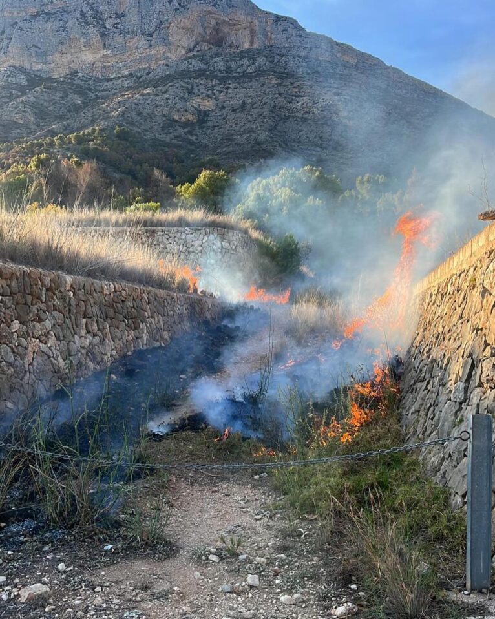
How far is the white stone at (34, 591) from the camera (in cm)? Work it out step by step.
Edge pixels: (19, 596), (49, 589)
Real size: about 18.2 cm
Size in pixels = sqrt((49 - 19)^2 + (596 - 589)^2) = 31 px
Focal length: about 490 px
Distance = focal length * real size / size in pixels = 490 * 18.2 / 31 = 287.7 cm
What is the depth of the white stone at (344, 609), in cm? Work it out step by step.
Edge pixels: (332, 616), (356, 606)
Real size: about 15.4 cm
Size in pixels = sqrt((356 - 332)^2 + (616 - 606)^2) = 26 px
Distance = focal length * real size / size in pixels = 490 * 15.4 / 26 = 290.2 cm
